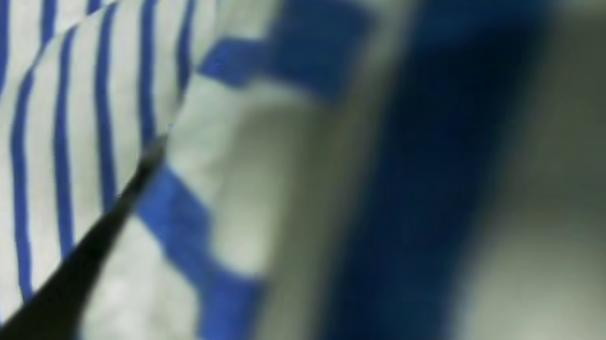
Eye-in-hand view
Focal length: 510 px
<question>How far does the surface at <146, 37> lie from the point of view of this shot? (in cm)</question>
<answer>21.1</answer>
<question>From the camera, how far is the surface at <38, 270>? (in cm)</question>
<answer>22.0</answer>
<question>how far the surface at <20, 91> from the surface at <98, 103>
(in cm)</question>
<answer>4.3</answer>
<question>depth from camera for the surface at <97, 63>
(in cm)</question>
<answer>21.5</answer>
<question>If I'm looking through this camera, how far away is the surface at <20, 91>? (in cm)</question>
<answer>22.3</answer>
